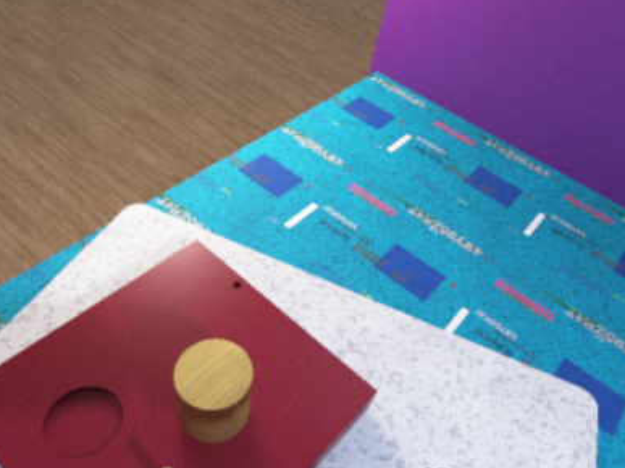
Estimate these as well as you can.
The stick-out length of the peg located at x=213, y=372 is 2.0 inches.
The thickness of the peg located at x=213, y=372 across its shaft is 1.8 inches.
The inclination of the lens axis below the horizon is 47°.
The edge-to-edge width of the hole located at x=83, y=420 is 1.9 inches.
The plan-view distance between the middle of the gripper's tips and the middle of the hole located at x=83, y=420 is 5.9 inches.
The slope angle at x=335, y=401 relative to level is 0°.
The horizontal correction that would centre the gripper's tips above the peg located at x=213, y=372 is 4.2 inches.
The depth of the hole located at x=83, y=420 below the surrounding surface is 0.2 inches.
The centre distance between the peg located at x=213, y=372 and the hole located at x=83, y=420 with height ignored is 3.2 inches.
